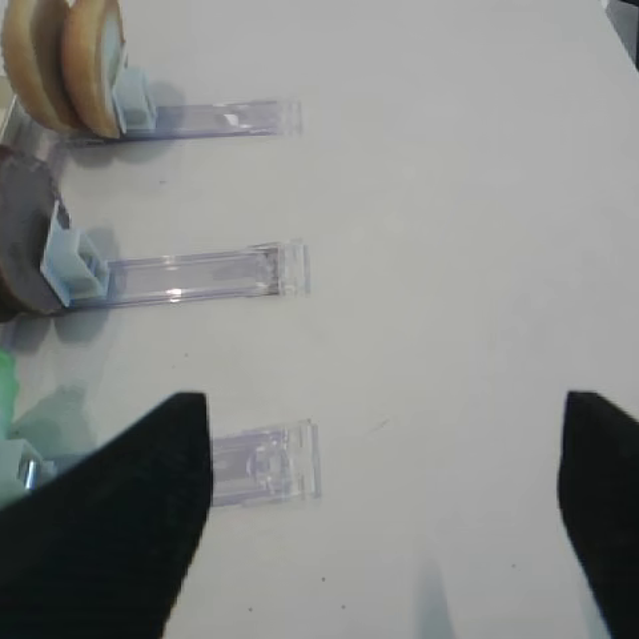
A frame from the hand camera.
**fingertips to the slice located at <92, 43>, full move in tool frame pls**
Left by 15.9 centimeters, then up by 6.6 centimeters, then forward by 28.1 centimeters.

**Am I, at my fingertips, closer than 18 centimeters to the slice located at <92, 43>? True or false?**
False.

